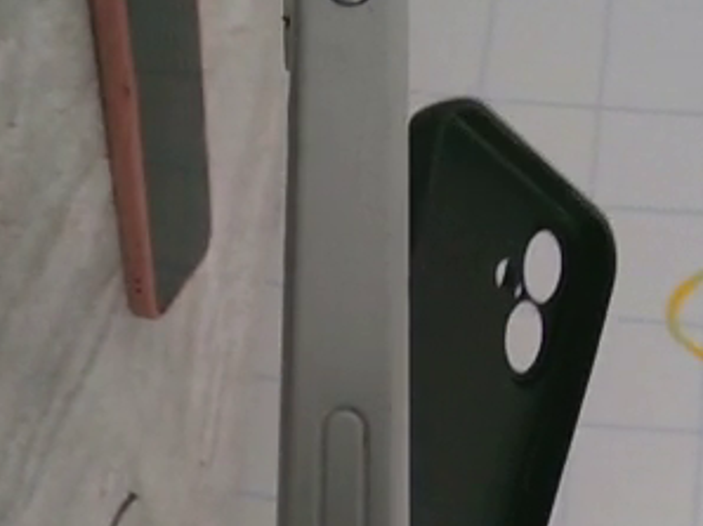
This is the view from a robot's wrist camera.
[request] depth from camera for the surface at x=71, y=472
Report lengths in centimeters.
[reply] 31.3cm
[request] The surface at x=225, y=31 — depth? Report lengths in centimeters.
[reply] 44.4cm
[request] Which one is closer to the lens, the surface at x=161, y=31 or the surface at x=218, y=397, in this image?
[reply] the surface at x=161, y=31
